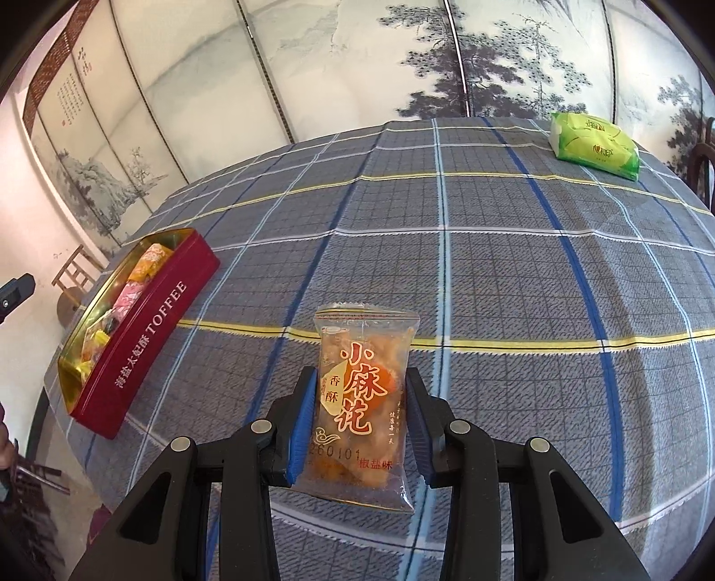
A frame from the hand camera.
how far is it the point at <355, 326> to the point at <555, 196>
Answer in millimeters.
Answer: ~252 millimeters
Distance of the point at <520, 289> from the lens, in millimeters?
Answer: ~159 millimeters
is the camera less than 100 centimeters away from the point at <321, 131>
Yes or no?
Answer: yes
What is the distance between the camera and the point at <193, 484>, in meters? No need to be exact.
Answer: ~0.05 meters
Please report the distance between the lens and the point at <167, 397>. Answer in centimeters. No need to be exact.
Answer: ~18 centimeters
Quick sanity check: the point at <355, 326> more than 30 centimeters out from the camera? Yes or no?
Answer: no
